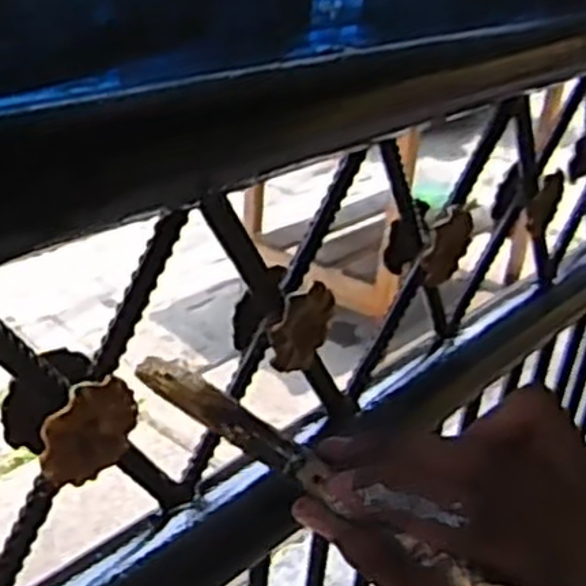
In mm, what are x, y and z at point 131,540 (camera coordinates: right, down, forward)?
(-69, 105, 365)

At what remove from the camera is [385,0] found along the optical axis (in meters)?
0.328

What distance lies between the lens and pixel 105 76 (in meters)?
0.241

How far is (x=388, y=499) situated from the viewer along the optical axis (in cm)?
25.5

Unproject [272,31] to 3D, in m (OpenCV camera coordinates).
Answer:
(-0.008, -0.078, 0.288)

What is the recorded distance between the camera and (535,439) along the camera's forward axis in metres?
0.289

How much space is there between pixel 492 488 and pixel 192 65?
0.155 metres

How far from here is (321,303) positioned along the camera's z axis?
1.283 ft

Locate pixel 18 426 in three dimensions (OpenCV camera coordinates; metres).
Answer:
(-0.098, 0.047, 0.306)

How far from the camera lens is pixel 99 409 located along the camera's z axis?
0.299m

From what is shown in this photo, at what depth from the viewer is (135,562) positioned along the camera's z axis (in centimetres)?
35.5

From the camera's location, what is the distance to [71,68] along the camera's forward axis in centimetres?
23.1

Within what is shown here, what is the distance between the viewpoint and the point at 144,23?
0.808 feet
